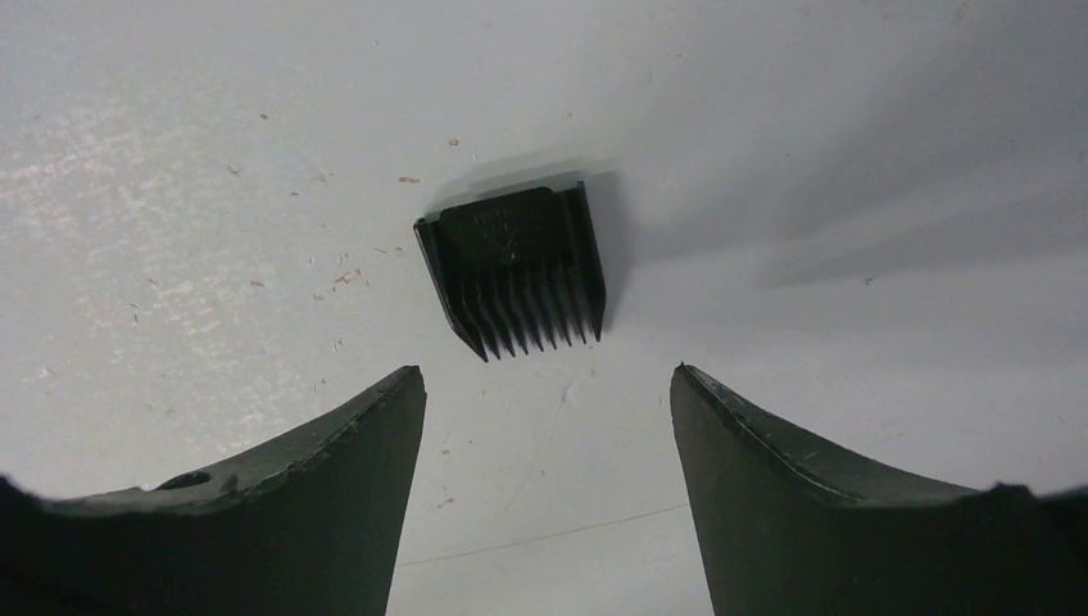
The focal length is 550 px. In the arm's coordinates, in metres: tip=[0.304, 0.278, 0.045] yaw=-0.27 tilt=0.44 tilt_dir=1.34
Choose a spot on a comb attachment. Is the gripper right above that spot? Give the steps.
Comb attachment: at (513, 267)
Going straight down, the gripper lands at: (548, 327)
Offset right in the picture ≈ -0.010 m
Offset up in the picture ≈ 0.021 m
Picture right, in the arm's axes = (cos(yaw), sin(yaw)) = (cos(-0.27), sin(-0.27)) = (0.964, -0.267)
Picture up, in the arm's axes = (-sin(yaw), cos(yaw)) = (0.267, 0.964)
Move = offset right × picture right + offset up × picture up = -0.010 × (0.964, -0.267) + 0.021 × (0.267, 0.964) = (-0.004, 0.023) m
Goal = tip + move = (0.304, 0.278) + (-0.004, 0.023) = (0.300, 0.301) m
Distance to move = √((-0.004)² + 0.023²) = 0.023 m
Lined up (within 0.02 m)? 0.023 ≥ 0.02, so no
